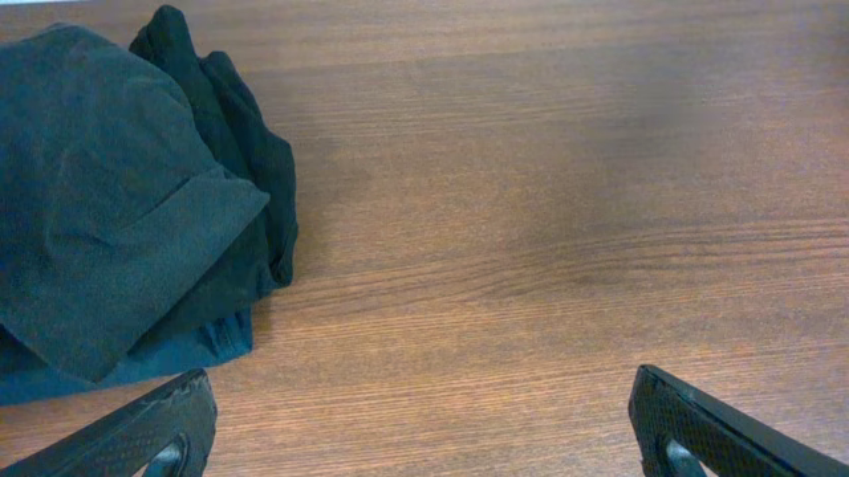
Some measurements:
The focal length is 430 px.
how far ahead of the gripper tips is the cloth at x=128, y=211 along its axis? ~16.5 cm.
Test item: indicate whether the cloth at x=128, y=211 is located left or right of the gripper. Left.
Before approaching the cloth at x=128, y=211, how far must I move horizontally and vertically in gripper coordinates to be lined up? 17.8 cm left, then 2.5 cm down.
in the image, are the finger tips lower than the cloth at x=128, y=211 Yes.
